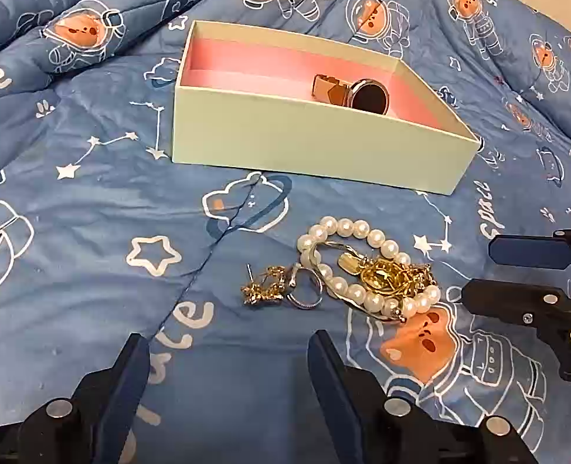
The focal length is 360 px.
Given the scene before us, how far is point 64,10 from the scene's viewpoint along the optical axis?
22.8 centimetres

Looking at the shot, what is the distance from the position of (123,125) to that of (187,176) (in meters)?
0.063

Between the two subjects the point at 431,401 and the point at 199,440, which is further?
the point at 431,401

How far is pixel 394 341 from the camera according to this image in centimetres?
14.5

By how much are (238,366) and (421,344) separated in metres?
0.081

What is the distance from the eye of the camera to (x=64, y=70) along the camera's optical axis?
0.733 feet

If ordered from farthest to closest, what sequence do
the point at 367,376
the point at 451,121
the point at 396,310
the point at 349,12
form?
the point at 349,12 → the point at 451,121 → the point at 396,310 → the point at 367,376

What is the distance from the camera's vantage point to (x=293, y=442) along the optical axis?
0.344 ft

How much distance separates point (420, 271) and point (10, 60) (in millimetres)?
293

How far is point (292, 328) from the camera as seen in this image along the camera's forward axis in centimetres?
14.0

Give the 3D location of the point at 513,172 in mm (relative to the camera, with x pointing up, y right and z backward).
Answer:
(62, 237, -314)

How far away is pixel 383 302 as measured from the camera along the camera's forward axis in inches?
6.24

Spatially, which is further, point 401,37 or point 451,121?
point 401,37

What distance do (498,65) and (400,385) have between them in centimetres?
56.7

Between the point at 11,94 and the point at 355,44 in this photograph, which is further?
the point at 355,44

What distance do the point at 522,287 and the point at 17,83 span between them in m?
0.318

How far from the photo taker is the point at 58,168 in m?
0.159

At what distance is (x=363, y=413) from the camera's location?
3.00 inches

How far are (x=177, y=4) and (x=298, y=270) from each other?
291 mm

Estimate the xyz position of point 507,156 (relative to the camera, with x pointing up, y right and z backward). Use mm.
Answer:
(83, 249, -337)

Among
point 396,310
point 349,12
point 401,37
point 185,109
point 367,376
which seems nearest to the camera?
point 367,376

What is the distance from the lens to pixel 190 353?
0.392ft

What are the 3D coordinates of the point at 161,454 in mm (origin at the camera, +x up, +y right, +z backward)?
(-68, -36, -90)
